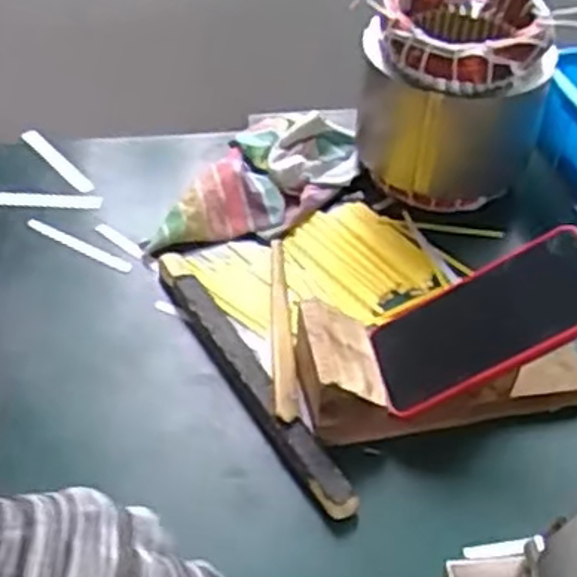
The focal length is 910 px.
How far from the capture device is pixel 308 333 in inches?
24.38

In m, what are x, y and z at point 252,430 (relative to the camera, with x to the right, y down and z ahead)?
(-0.025, 0.098, 0.629)

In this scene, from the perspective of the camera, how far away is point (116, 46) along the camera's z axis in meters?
1.512

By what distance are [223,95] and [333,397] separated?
101.6 cm

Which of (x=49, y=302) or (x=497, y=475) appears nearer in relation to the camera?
(x=497, y=475)

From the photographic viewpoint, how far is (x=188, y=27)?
1.491 metres

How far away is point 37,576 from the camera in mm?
251

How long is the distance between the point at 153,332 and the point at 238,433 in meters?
0.116

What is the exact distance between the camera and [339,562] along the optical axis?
576 millimetres

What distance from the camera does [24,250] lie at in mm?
762

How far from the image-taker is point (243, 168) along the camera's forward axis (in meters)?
0.794

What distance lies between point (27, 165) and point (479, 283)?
1.408ft

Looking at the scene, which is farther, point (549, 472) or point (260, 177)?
point (260, 177)

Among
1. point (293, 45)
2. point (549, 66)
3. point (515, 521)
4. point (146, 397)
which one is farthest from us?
point (293, 45)

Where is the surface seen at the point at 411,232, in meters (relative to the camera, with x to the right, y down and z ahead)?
(0.107, -0.049, 0.798)

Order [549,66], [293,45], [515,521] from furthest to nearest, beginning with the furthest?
[293,45], [549,66], [515,521]

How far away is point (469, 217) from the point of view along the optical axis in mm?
812

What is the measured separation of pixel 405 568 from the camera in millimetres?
568

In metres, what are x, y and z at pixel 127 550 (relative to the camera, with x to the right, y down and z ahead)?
(-0.048, 0.079, 0.273)

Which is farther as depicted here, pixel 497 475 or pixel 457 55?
pixel 457 55

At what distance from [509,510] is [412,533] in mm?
69

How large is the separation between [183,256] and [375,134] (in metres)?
0.225

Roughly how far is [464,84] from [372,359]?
0.779 feet
